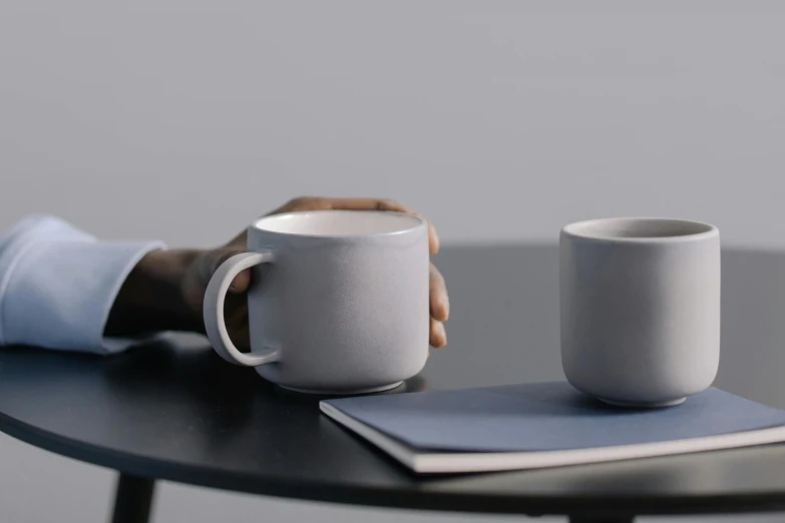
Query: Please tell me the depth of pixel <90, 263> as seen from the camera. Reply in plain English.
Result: Roughly 105 centimetres from the viewpoint.
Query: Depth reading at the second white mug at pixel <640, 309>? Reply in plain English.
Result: It's about 82 centimetres away.
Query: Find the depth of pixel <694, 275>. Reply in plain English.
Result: I'd say 83 centimetres.
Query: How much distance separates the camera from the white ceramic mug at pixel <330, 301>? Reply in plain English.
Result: Close to 87 centimetres.
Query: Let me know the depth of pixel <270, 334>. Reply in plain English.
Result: Estimated at 88 centimetres.
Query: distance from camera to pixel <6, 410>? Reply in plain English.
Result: That's 88 centimetres.
